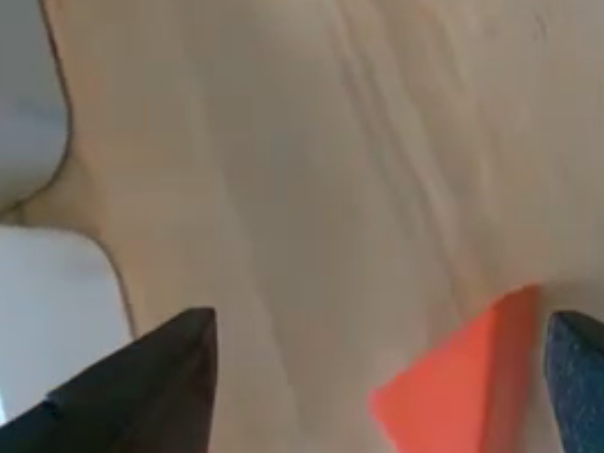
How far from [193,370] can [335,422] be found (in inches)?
4.64

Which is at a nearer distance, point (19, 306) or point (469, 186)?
point (469, 186)

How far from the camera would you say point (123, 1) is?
237 millimetres

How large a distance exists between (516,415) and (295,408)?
64 mm

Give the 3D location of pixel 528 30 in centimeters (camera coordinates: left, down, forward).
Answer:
(-5.3, -4.6, 16.9)

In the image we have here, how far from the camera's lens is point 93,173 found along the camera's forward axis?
246 mm

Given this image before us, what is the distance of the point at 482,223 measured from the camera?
0.579 feet

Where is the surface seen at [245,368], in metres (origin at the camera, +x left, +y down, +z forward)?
(0.016, 0.041, 0.215)

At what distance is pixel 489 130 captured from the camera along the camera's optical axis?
175 millimetres

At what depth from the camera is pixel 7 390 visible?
0.627 ft

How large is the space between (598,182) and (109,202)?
0.501ft

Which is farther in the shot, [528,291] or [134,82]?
[134,82]

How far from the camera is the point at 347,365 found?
0.197m

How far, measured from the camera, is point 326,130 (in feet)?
0.650

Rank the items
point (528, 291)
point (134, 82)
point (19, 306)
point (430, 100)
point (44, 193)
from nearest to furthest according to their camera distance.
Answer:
point (528, 291)
point (430, 100)
point (19, 306)
point (134, 82)
point (44, 193)

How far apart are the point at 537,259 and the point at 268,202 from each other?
7.7 cm

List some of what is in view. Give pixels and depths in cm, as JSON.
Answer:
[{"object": "orange wedge block", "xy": [467, 417], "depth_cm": 15.1}]

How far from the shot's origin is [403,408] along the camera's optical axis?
0.157 m
